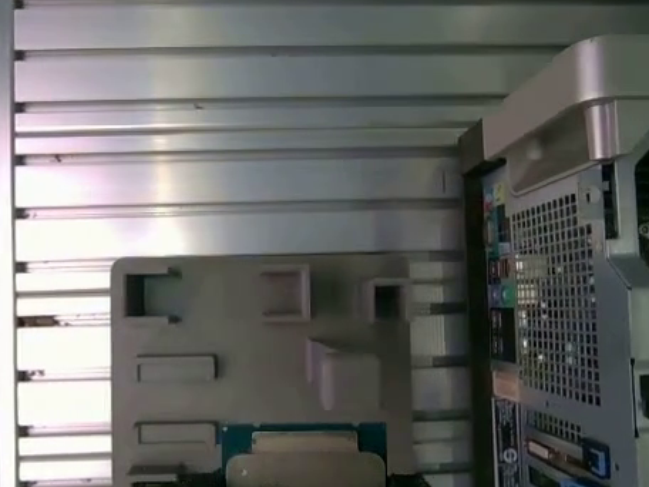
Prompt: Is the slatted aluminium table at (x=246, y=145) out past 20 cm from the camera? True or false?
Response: True

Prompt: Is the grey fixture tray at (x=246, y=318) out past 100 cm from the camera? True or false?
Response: False

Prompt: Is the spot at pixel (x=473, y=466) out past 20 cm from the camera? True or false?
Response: True

